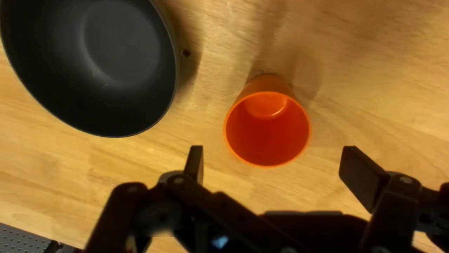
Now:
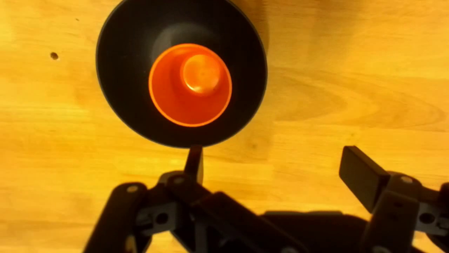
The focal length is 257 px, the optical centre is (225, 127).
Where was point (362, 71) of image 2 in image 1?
[374, 112]
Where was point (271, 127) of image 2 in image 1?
hidden
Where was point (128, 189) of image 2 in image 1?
on the gripper
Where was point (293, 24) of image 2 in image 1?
[313, 40]
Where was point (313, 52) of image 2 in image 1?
[327, 77]
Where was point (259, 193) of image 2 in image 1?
hidden
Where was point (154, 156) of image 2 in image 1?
[131, 139]
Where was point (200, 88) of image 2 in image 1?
moved
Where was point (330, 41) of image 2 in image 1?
[348, 70]
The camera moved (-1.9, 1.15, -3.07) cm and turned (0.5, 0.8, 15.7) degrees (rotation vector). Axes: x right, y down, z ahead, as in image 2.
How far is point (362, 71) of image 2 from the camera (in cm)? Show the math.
Same point in image 1: (374, 112)
Lens distortion: small
Corrected for the turn = (374, 112) rotated by (-0.5, -0.8, -15.7) degrees = (360, 75)
Shift in y = 75 - 71 = 4 px, too small to triangulate
Depth by eye: about 32.3 cm
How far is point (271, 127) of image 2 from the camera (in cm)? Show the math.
Same point in image 1: hidden, so can't triangulate
Depth by eye: about 36.2 cm
